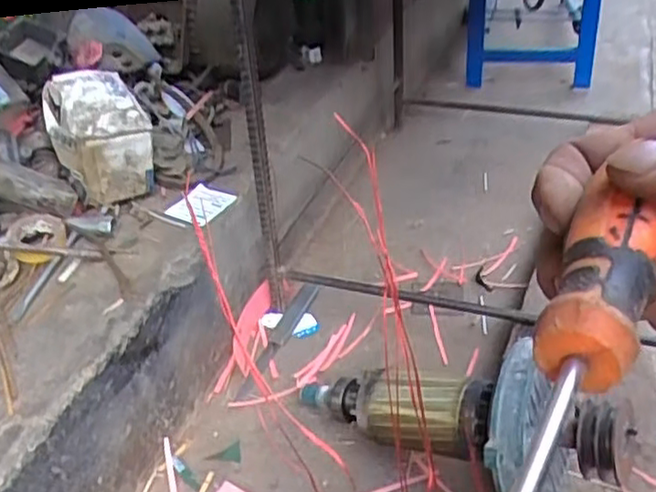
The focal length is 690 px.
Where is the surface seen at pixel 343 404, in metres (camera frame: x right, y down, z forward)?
(0.017, 0.178, 0.770)

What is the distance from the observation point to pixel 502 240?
3.513 feet

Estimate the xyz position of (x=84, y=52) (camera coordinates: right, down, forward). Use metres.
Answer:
(-0.368, -0.292, 1.038)

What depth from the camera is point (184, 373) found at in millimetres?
809

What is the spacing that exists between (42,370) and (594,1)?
1196 mm

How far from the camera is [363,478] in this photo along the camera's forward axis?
0.755 metres

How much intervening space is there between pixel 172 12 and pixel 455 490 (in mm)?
951

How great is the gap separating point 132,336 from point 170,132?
423mm

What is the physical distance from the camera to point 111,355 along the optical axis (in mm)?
673

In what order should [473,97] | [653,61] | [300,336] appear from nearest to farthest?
[300,336] < [473,97] < [653,61]

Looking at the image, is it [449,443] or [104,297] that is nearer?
[449,443]

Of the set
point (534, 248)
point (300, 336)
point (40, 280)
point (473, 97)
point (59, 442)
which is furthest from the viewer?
point (473, 97)

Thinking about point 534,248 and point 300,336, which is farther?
point 534,248

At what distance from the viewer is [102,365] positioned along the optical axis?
26.16 inches

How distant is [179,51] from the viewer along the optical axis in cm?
126.5

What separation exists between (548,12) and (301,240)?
70.3 cm

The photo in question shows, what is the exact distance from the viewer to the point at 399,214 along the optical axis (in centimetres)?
113.7

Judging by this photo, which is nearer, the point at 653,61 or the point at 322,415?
the point at 322,415

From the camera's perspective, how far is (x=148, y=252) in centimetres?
79.9

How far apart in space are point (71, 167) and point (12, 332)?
25.9cm

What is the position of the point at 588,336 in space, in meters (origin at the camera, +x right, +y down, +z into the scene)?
(0.066, 0.023, 0.175)

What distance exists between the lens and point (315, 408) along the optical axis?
2.650 feet

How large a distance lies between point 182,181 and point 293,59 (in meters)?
0.638
